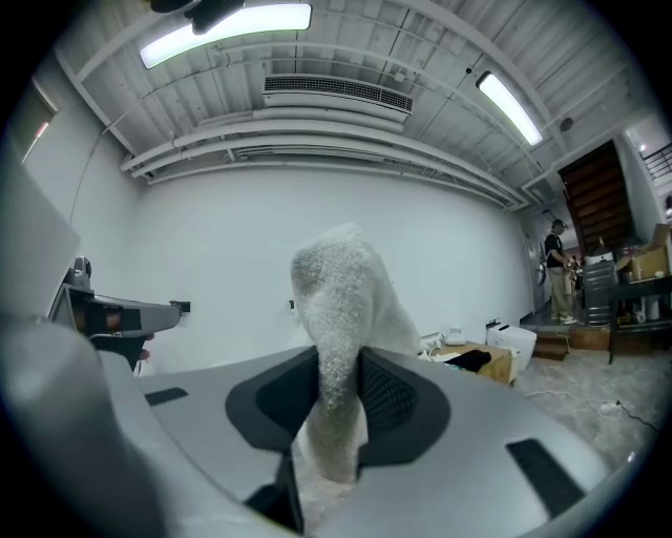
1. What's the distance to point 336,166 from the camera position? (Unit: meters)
1.47
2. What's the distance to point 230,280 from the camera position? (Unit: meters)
1.22
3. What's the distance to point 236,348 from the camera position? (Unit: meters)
1.14
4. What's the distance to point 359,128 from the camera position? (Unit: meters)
1.11
